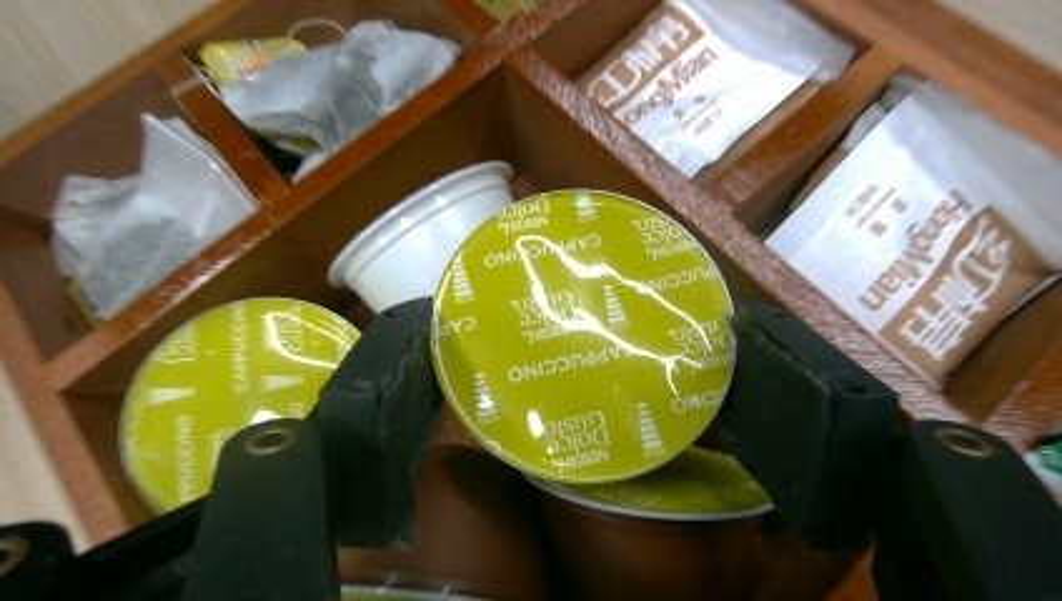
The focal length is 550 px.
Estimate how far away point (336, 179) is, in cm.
12.0
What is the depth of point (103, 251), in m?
0.139
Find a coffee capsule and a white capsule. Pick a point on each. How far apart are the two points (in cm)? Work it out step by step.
Coffee capsule: pixel (582, 339), depth ≈ 8.0 cm
White capsule: pixel (417, 244), depth ≈ 11.4 cm
Gap across the image ≈ 3.6 cm
Depth gap = 11.4 - 8.0 = 3.4 cm
Straight-line distance = √(gap across the image² + depth gap²) = √(3.6² + 3.4²) = 5.0 cm
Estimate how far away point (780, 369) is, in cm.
7.2
